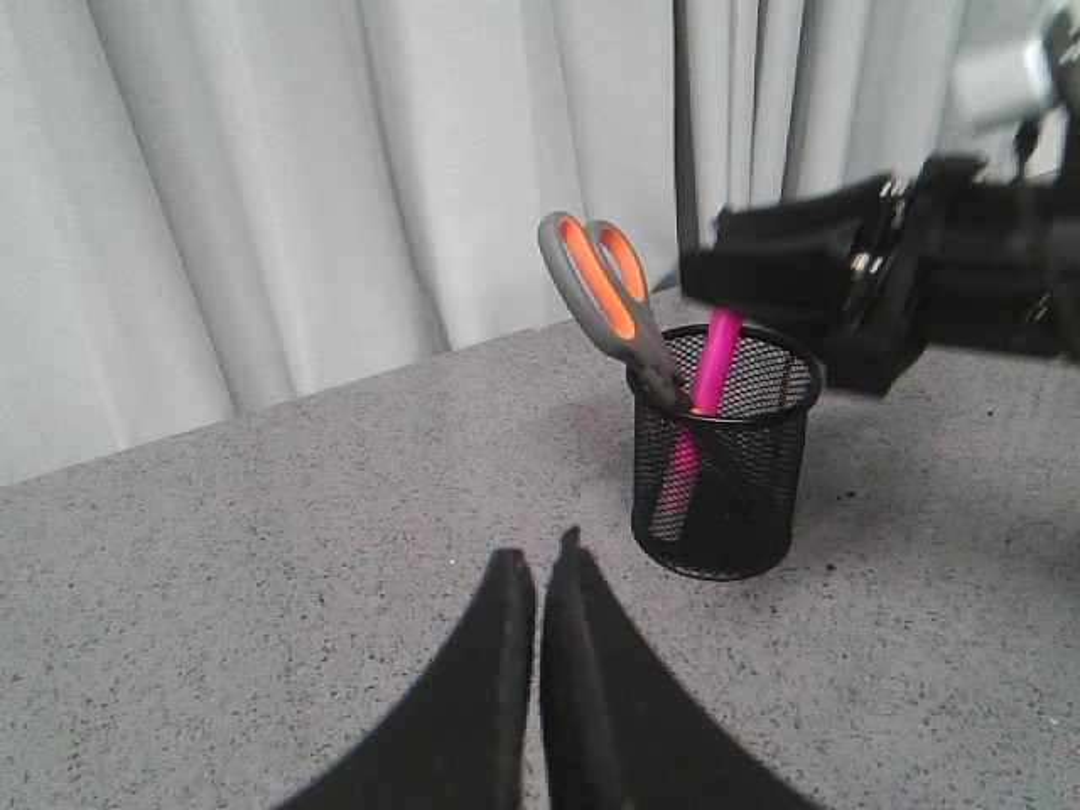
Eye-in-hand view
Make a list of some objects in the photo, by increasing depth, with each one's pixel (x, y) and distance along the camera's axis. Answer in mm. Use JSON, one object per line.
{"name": "gray orange scissors", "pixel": [596, 270], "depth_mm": 376}
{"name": "black mesh pen holder", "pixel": [714, 496], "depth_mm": 379}
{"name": "white curtain", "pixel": [211, 210], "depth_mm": 498}

